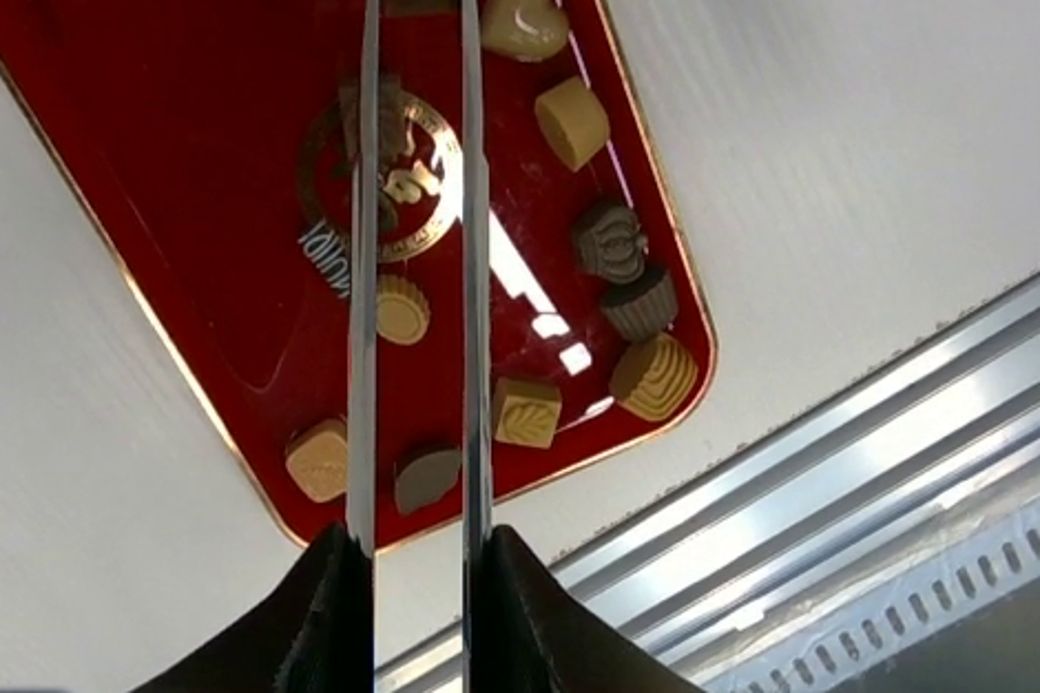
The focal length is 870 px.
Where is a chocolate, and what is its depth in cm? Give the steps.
Location: (640, 308)
Edges: (613, 324), (671, 288)
Span in pixels = √((671 − 613)² + (324 − 288)²) = 68 px
Actual span ≈ 2.2 cm
Distance = focal length × actual span / span in pixels = 870 × 2.2 / 68 = 28.1 cm
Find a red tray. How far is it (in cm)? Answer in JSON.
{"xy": [178, 49], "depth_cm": 26.5}
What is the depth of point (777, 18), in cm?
27.3
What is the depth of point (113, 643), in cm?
35.6
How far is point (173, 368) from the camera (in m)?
0.31
